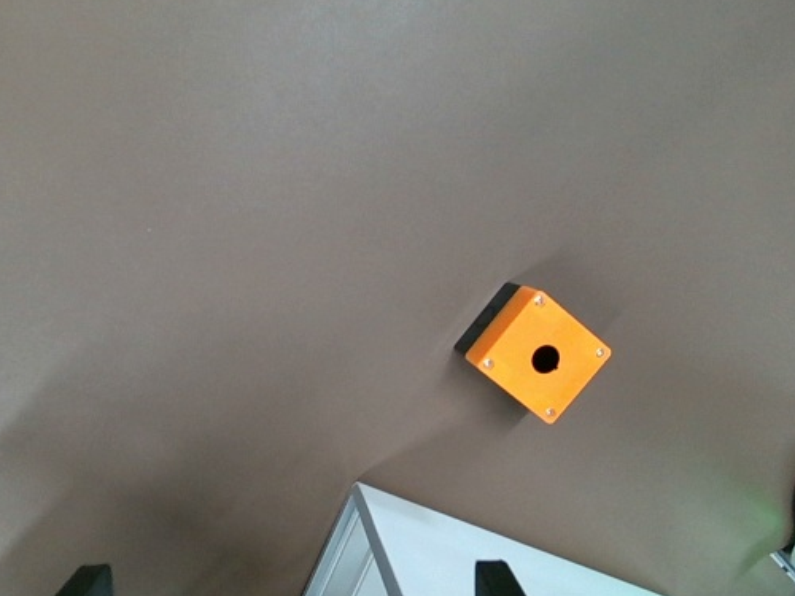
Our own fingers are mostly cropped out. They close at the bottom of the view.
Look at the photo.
left or right of the jaws: the orange box seen at (538, 352)

Right.

Work out whether, in its camera frame, the gripper shifts up or down to point straight at the orange box seen at (538, 352).

Up.

Depth reading at the orange box seen at (538, 352)?

Approximately 45.8 centimeters.

